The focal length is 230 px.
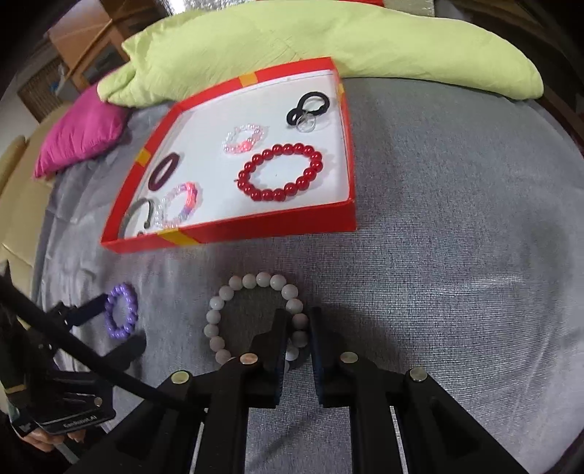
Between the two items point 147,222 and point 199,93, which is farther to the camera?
point 199,93

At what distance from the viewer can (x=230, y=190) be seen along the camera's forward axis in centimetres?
17.5

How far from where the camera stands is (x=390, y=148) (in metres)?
0.16

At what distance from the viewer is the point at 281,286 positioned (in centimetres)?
13.2

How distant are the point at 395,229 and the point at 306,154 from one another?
0.290ft

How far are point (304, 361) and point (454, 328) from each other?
8.8 centimetres

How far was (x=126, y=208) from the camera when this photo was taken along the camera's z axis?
0.22 m

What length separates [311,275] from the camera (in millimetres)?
133

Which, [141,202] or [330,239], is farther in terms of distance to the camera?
[141,202]

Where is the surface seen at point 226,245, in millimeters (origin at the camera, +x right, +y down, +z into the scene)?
(-50, -8, 158)

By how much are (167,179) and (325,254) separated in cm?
20.5

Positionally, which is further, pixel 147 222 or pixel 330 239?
pixel 147 222

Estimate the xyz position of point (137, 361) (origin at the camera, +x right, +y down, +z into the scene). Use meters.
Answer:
(-0.135, 0.089, 0.141)

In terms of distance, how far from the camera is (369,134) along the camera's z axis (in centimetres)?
17.0

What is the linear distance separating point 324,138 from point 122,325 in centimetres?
25.2

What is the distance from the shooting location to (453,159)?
5.53 inches

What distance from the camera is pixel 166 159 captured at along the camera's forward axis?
23.4 centimetres
